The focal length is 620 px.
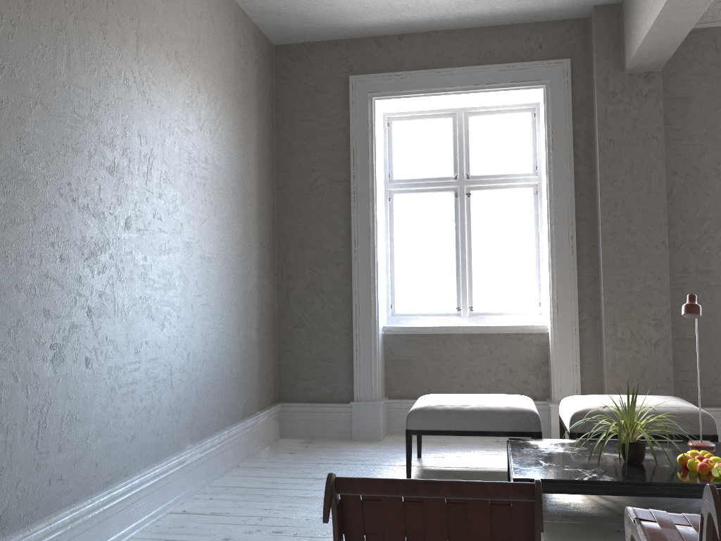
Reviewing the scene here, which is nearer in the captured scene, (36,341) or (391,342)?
(36,341)

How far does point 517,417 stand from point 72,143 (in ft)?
9.19

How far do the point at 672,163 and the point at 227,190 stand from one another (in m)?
3.30

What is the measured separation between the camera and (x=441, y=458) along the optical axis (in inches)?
173

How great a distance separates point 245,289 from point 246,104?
139cm

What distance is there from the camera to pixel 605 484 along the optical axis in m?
2.82

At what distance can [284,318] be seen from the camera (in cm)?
518

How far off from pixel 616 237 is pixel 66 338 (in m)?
3.64

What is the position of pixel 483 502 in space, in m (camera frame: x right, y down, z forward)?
(0.23, 0.55, 1.49)

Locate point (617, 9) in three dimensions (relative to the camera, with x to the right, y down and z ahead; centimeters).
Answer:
(172, -194, 465)

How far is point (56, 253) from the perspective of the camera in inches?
102

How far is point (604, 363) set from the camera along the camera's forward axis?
15.0 feet

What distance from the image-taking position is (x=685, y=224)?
185 inches

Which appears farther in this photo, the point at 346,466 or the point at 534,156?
the point at 534,156

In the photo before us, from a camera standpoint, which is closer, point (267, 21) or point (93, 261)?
point (93, 261)

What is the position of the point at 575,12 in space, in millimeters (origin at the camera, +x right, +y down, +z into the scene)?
(1444, -1980, 4784)

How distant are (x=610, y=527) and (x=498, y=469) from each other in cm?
111

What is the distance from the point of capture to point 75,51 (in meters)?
2.74

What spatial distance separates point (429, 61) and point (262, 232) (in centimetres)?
193

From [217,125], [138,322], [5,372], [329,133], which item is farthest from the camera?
[329,133]

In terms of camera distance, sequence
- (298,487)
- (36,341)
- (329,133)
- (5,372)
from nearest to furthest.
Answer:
(5,372), (36,341), (298,487), (329,133)

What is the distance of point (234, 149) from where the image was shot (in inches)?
174

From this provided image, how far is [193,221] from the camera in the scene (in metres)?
3.79
